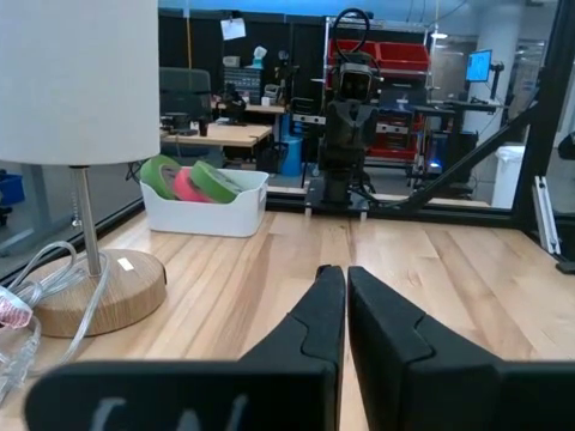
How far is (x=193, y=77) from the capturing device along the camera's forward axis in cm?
362.3

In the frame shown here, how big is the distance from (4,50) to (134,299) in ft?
0.786

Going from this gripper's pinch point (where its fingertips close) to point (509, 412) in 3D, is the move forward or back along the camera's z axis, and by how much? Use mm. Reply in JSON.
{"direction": "back", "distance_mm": 73}

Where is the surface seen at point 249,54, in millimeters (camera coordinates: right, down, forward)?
(-466, -2018, 4901)

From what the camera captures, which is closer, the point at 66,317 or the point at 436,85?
the point at 66,317

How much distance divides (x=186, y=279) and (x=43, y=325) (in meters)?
0.162

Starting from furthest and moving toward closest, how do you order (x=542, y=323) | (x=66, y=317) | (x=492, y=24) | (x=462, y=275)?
(x=492, y=24), (x=462, y=275), (x=542, y=323), (x=66, y=317)

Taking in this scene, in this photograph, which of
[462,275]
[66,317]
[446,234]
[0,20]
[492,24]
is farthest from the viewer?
[492,24]

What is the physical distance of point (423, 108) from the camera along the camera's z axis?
13.167 feet

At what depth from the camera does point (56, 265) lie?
18.04 inches

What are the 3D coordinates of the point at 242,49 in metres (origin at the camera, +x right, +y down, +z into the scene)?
(-0.556, -2.076, 4.902)

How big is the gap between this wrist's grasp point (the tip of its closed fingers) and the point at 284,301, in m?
0.363

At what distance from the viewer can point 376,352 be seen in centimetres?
7.6

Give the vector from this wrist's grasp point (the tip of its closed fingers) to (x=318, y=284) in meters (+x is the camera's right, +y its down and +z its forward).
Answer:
(-0.010, -0.004, -0.017)

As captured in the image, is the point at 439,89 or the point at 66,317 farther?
the point at 439,89

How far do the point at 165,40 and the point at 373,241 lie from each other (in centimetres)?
498.3

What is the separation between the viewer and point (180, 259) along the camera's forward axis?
1.840 ft

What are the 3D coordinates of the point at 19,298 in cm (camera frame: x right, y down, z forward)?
(-24.2, 7.6, 36.4)

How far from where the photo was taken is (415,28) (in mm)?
4817

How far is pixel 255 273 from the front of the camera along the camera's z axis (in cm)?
52.7

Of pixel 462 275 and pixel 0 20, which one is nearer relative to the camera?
pixel 0 20

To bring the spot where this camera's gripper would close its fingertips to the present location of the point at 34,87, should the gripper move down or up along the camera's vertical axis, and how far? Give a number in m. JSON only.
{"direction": "up", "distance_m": 0.116}

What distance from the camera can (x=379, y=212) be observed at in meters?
0.754

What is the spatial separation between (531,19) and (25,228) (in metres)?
5.739

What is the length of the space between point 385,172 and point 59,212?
3459mm

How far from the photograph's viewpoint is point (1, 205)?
2.982m

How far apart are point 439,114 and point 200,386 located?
4.406m
